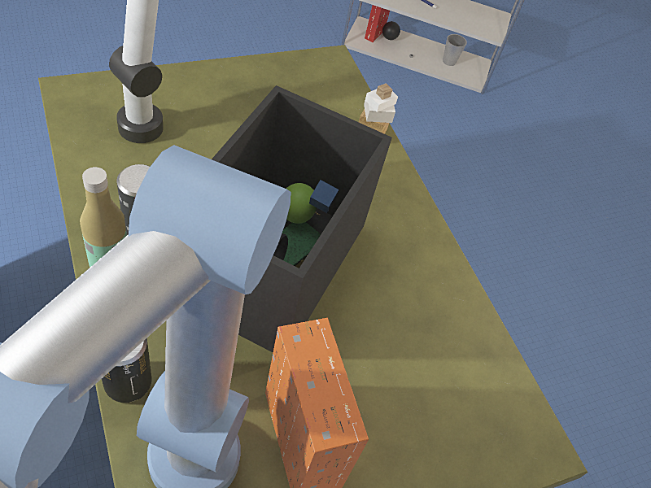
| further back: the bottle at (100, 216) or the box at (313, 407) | the bottle |
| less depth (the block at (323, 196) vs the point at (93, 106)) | the block at (323, 196) |
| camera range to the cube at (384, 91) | 124 cm |
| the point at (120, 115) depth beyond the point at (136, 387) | 31 cm |
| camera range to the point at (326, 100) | 138 cm |
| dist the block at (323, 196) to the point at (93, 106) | 51 cm |
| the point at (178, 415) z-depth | 73 cm |
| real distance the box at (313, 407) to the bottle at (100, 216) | 40 cm |
